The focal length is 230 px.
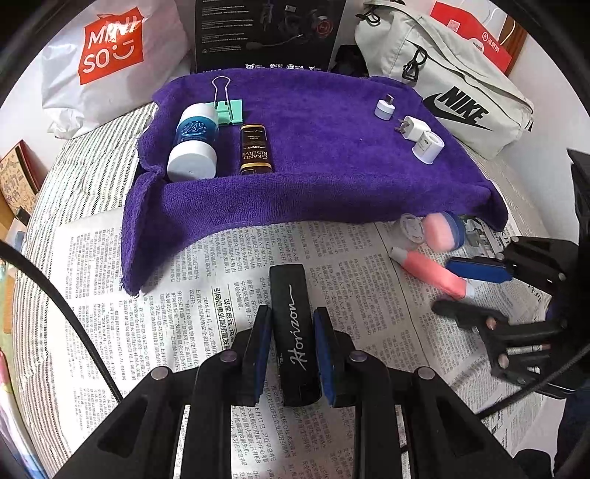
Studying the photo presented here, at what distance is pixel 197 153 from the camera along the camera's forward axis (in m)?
0.126

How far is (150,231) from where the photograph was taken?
10.7 cm

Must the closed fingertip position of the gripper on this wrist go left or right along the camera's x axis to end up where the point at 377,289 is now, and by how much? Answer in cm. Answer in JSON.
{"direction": "right", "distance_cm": 5.7}

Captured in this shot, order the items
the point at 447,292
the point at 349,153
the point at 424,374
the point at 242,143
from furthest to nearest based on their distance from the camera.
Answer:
the point at 349,153 > the point at 242,143 > the point at 447,292 > the point at 424,374

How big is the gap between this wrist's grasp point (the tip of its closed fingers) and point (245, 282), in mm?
34

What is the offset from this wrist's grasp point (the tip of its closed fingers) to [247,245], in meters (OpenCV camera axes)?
(-0.028, -0.042, 0.013)

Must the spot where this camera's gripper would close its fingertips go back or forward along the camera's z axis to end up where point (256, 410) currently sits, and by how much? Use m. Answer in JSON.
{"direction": "back", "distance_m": 0.031}

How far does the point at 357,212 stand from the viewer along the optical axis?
153mm

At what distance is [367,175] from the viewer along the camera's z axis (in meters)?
0.134

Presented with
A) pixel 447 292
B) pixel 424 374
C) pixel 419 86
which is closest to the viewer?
pixel 424 374

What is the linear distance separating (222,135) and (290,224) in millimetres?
115

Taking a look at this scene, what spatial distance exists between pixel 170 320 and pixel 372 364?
0.110 m

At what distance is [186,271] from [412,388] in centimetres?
13.4

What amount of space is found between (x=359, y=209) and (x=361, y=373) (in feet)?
0.368

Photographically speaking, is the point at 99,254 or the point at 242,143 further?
the point at 242,143

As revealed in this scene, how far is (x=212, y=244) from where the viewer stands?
0.141 metres

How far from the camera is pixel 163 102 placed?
16.1 cm

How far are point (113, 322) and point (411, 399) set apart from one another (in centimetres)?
16.3

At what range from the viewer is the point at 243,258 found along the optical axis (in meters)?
0.140

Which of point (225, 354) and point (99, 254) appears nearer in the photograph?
point (225, 354)

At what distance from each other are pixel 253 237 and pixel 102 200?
0.149m

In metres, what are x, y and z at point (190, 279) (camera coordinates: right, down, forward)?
(-0.062, 0.015, 0.129)

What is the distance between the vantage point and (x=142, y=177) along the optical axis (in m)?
0.104

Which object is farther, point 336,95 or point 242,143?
point 336,95

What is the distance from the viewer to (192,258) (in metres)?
0.135

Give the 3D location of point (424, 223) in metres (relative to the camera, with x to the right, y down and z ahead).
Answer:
(0.110, -0.027, 0.164)

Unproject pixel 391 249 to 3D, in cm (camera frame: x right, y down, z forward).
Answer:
(7.4, -0.5, 15.6)
